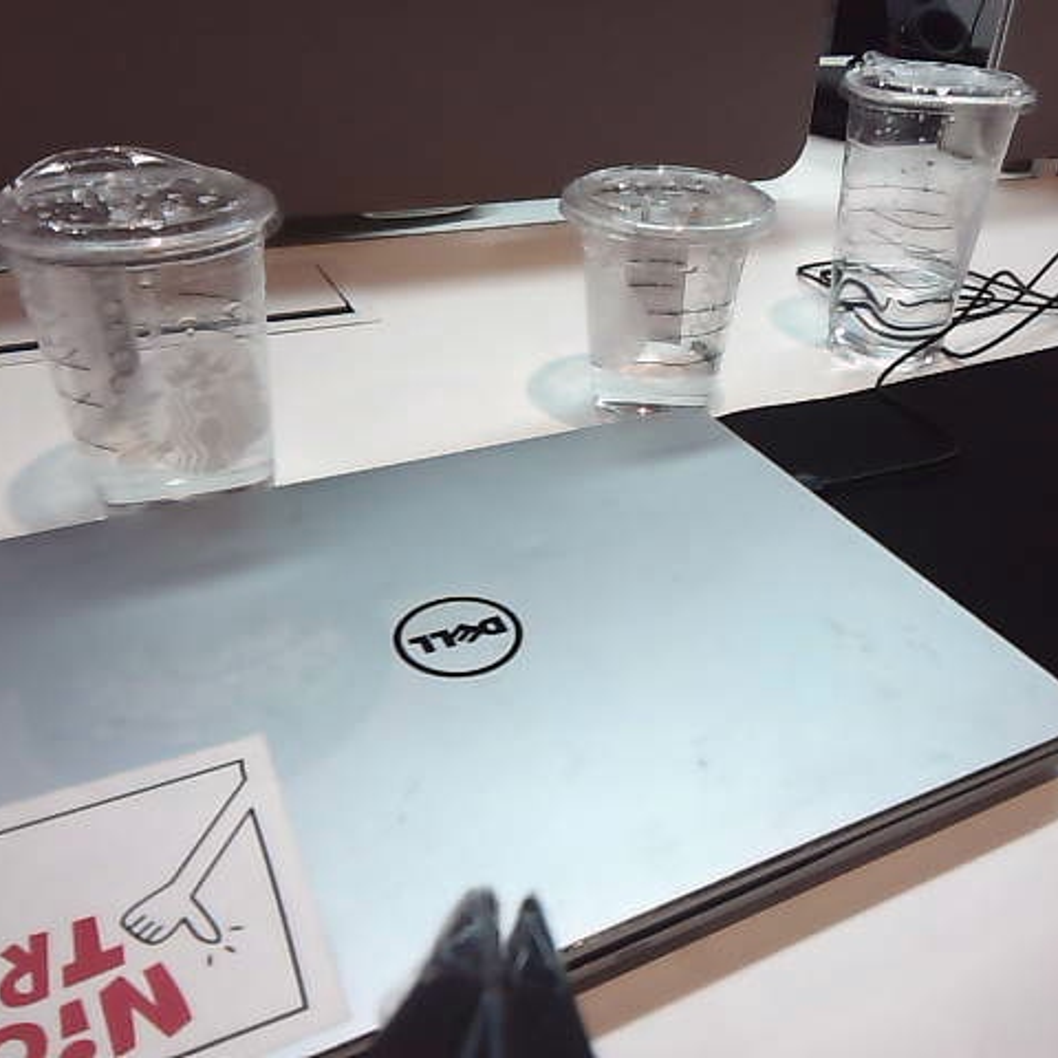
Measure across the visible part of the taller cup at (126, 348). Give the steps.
True size ≈ 12.9 cm
Opposite edges: (126, 148), (126, 503)
Size in the image = 503 - 148 = 355 px
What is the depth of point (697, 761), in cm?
27.7
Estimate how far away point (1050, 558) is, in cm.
39.9
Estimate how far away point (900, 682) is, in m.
0.309
